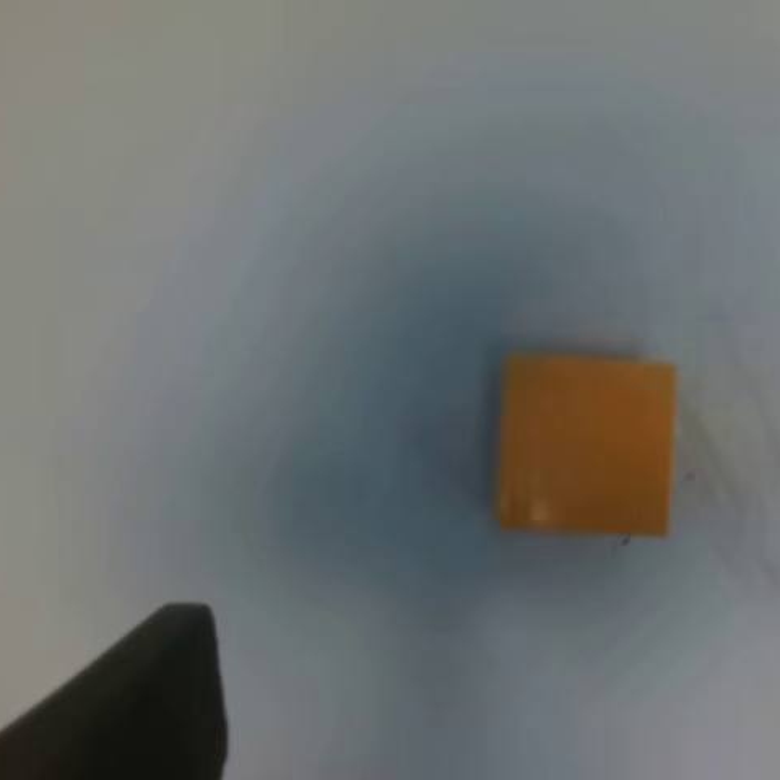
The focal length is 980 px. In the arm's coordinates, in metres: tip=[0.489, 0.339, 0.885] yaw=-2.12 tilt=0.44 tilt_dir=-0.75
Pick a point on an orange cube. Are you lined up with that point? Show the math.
Orange cube: at (585, 462)
Spot straight below the gripper: (471, 521)
Error right in the image ≈ 0.023 m
Error up in the image ≈ 0.018 m
Image right, in the arm's axes = (cos(yaw), sin(yaw)) = (cos(-2.12), sin(-2.12)) = (-0.522, -0.853)
Image up, in the arm's axes = (-sin(yaw), cos(yaw)) = (0.853, -0.522)
Move = error right × image right + error up × image up = 0.023 × (-0.522, -0.853) + 0.018 × (0.853, -0.522) = (0.003, -0.029) m
Goal = tip + move = (0.489, 0.339) + (0.003, -0.029) = (0.492, 0.310) m
Distance to move = √(0.003² + (-0.029)²) = 0.029 m
Lined up (within 0.02 m)? 0.029 ≥ 0.02, so no
